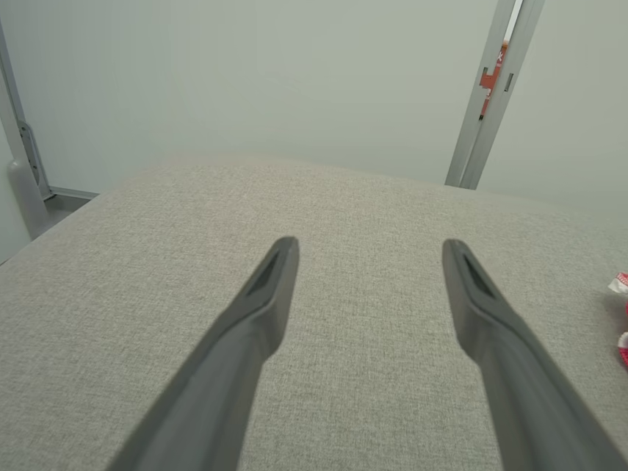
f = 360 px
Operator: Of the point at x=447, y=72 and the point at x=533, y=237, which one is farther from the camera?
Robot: The point at x=447, y=72.
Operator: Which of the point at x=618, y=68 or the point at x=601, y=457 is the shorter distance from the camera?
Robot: The point at x=601, y=457.
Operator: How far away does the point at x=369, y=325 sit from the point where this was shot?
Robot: Approx. 9.9 inches.
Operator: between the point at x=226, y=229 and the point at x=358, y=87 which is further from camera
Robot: The point at x=358, y=87.
